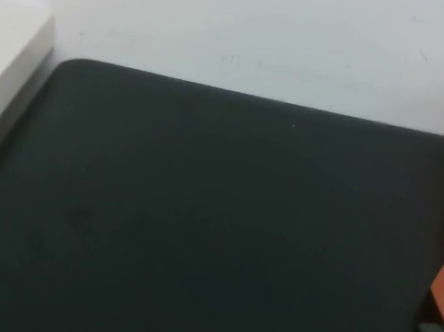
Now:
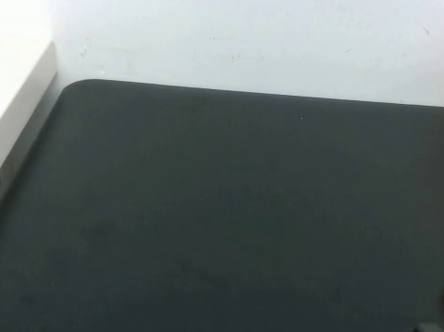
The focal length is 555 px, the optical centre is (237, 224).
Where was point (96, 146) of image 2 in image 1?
[85, 126]
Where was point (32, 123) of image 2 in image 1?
[21, 96]
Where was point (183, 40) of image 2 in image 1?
[186, 32]
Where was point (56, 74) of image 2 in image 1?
[52, 48]
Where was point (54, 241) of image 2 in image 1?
[33, 216]
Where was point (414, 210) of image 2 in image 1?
[394, 228]
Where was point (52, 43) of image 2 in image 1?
[53, 17]
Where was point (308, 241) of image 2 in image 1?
[289, 246]
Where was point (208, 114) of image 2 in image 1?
[202, 110]
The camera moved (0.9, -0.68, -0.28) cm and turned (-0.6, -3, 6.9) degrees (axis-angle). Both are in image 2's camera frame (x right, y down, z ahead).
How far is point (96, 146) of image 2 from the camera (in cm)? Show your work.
Match in image 1: (85, 126)
Lens distortion: small
With the camera's turn undone = (85, 126) rotated by (0.6, 3, -6.9) degrees = (105, 138)
Disparity in x = 105 - 96 = 9 px, too small to triangulate
Depth ≈ 51.5 cm
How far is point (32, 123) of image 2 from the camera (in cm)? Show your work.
Match in image 1: (21, 96)
Lens distortion: small
With the camera's turn undone = (21, 96) rotated by (0.6, 3, -6.9) degrees = (40, 117)
Disparity in x = 40 - 32 = 8 px, too small to triangulate
Depth ≈ 58.6 cm
